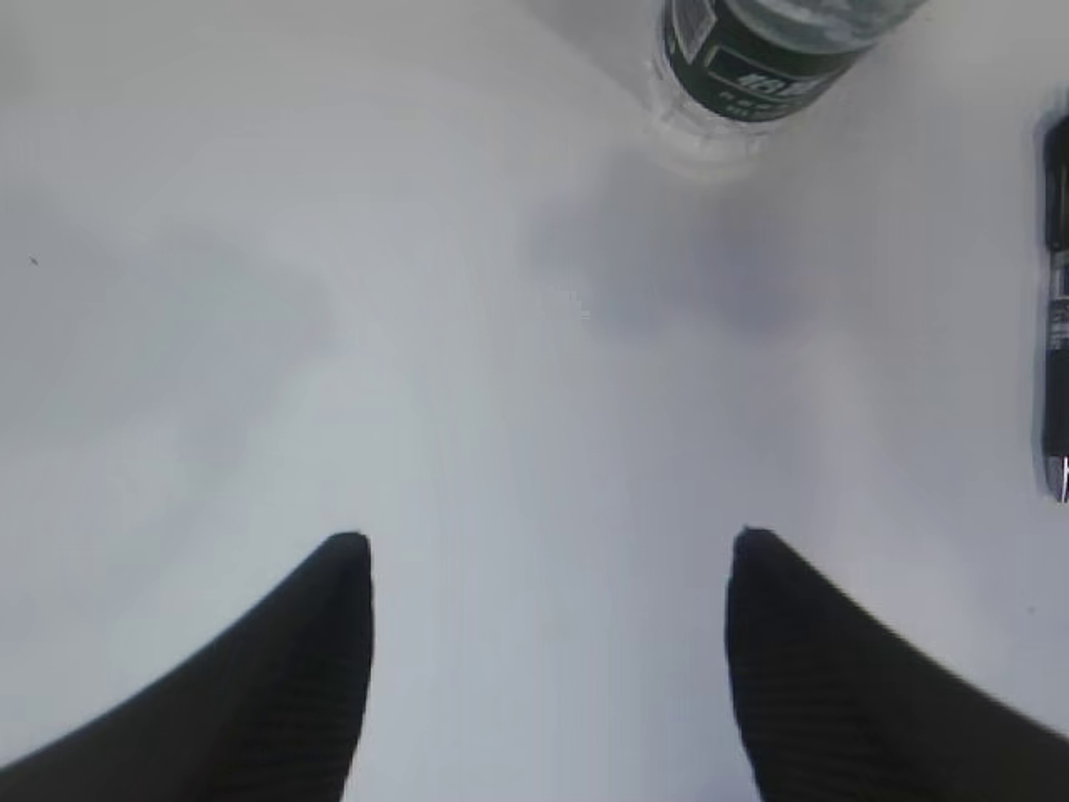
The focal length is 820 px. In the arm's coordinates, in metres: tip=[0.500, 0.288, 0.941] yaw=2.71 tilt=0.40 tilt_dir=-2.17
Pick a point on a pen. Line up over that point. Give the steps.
Pen: at (1056, 154)
Where the gripper would land: (511, 480)
Offset right in the picture ~ 0.185 m
Offset up in the picture ~ 0.110 m
Picture right, in the arm's axes = (cos(yaw), sin(yaw)) = (cos(2.71), sin(2.71)) = (-0.908, 0.418)
Picture up, in the arm's axes = (-sin(yaw), cos(yaw)) = (-0.418, -0.908)
Move = offset right * picture right + offset up * picture up = 0.185 * (-0.908, 0.418) + 0.110 * (-0.418, -0.908) = (-0.214, -0.023) m
Target = tip + move = (0.500, 0.288) + (-0.214, -0.023) = (0.286, 0.265) m
Distance to move = sqrt((-0.214)**2 + (-0.023)**2) = 0.215 m
Already lined up (within 0.02 m)? 0.215 >= 0.02, so no
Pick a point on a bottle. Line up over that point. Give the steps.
Bottle: at (740, 65)
Where the gripper would land: (511, 480)
Offset right in the picture ~ 0.057 m
Offset up in the picture ~ 0.114 m
Picture right, in the arm's axes = (cos(yaw), sin(yaw)) = (cos(2.71), sin(2.71)) = (-0.908, 0.418)
Picture up, in the arm's axes = (-sin(yaw), cos(yaw)) = (-0.418, -0.908)
Move = offset right * picture right + offset up * picture up = 0.057 * (-0.908, 0.418) + 0.114 * (-0.418, -0.908) = (-0.099, -0.080) m
Target = tip + move = (0.500, 0.288) + (-0.099, -0.080) = (0.401, 0.208) m
Distance to move = sqrt((-0.099)**2 + (-0.080)**2) = 0.127 m
Already lined up (within 0.02 m)? 0.127 >= 0.02, so no
